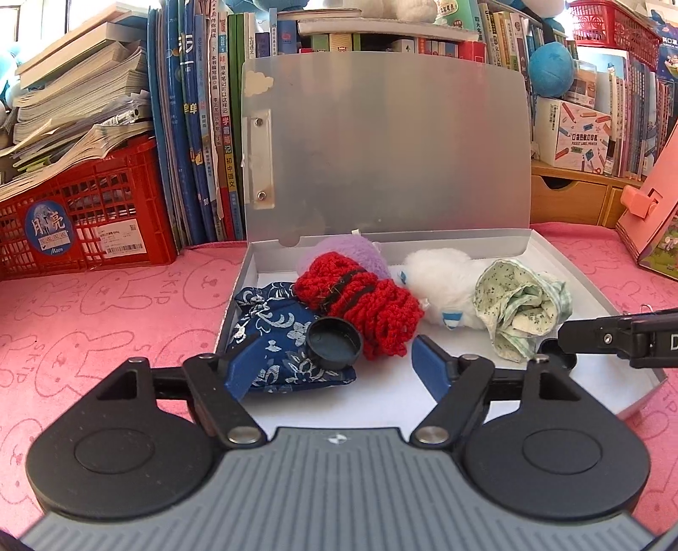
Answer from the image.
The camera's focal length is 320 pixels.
Input: Distance from camera: which is greater, the point at (95, 356) or the point at (313, 163)? Use a full sentence.
Output: Between the point at (95, 356) and the point at (313, 163), the more distant from the lens is the point at (313, 163).
Input: Distance from camera: which is greater, the point at (326, 282) or the point at (204, 155)? Use a full sentence.
Output: Between the point at (326, 282) and the point at (204, 155), the more distant from the lens is the point at (204, 155).
Input: Distance from camera: which is greater, the point at (314, 388) or the point at (323, 503)? Use a full sentence.
Output: Between the point at (314, 388) and the point at (323, 503), the more distant from the lens is the point at (314, 388).
Input: i need the depth for the point at (79, 178)
Use a full sentence.
Output: In this image, the depth of the point at (79, 178) is roughly 251 mm.
Input: Calculate the distance from the point at (326, 282) to the point at (204, 155). Use a full sentence.
Output: The segment joining the point at (326, 282) and the point at (204, 155) has a length of 199 mm.
Input: What is the Euclidean distance between the point at (323, 503) and the point at (314, 388)? Use a full sentence.
Output: The point at (323, 503) and the point at (314, 388) sit about 134 mm from each other.
Input: Please compute the straight-line distance between the point at (313, 163) and the point at (79, 178). Use a full sentence.
Output: From the point at (313, 163) to the point at (79, 178) it is 264 mm.
